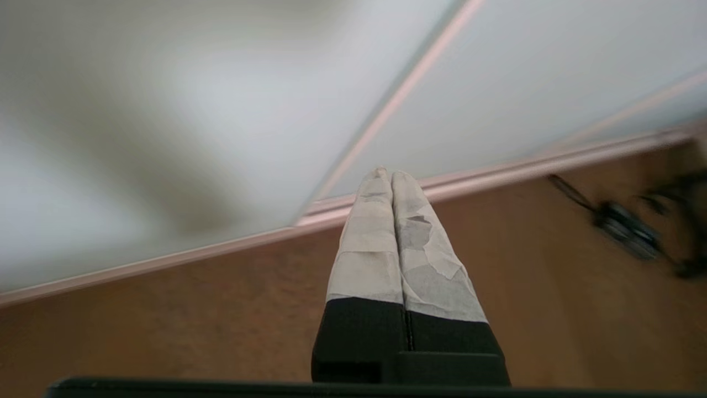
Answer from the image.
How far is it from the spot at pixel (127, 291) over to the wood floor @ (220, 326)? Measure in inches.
Best guess: 8.2 inches.
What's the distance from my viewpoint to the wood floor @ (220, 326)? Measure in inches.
Roughly 31.0 inches from the viewpoint.
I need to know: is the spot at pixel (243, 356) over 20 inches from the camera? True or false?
true
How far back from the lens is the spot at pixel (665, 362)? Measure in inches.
Roughly 44.0 inches.
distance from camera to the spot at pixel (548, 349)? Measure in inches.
41.4 inches from the camera.
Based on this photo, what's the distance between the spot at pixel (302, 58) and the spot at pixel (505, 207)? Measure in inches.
Around 41.7 inches, point to point.
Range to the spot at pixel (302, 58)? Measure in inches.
10.3 inches, roughly.
